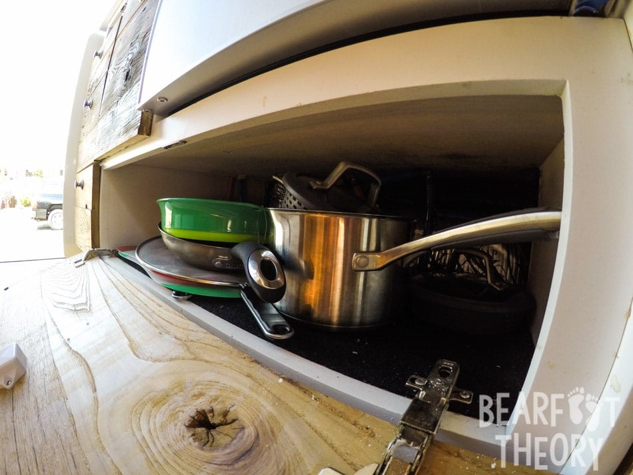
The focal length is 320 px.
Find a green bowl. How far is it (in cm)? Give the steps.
Location: (212, 219)
Endpoints: (160, 214), (267, 226)
Apparent span = sqrt((267 - 160)^2 + (226 - 214)^2) = 108 px
True span: about 18.0 cm
Depth = focal length * true span / apparent span = 320 * 18.0 / 108 = 53.3 cm
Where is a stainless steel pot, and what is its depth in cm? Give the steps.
Location: (364, 256)
Endpoints: (286, 276), (558, 220)
Apparent span = sqrt((558 - 286)^2 + (276 - 220)^2) = 278 px
True span: about 31.6 cm
Depth = focal length * true span / apparent span = 320 * 31.6 / 278 = 36.4 cm
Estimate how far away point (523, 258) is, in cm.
45.4
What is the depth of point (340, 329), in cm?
37.9
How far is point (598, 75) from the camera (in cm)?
20.6
